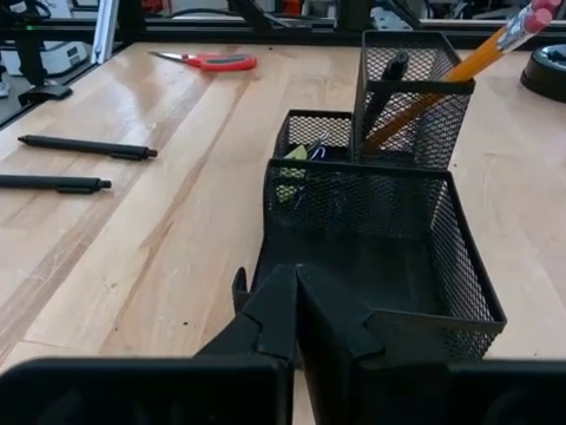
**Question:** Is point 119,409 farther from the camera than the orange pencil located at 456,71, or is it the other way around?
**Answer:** the orange pencil located at 456,71

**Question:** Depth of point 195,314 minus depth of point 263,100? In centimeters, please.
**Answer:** -21.6 cm

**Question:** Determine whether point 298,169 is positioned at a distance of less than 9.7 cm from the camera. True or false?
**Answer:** false

